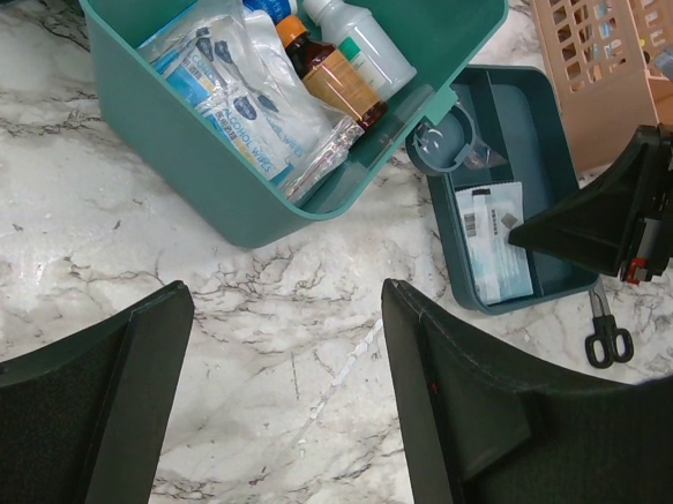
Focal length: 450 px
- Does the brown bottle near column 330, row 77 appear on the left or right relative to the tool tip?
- right
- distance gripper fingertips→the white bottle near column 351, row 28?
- 25.5 cm
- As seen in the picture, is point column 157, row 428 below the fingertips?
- yes
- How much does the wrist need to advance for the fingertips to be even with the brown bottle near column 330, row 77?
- 20.8 cm
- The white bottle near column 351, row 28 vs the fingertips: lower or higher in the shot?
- higher
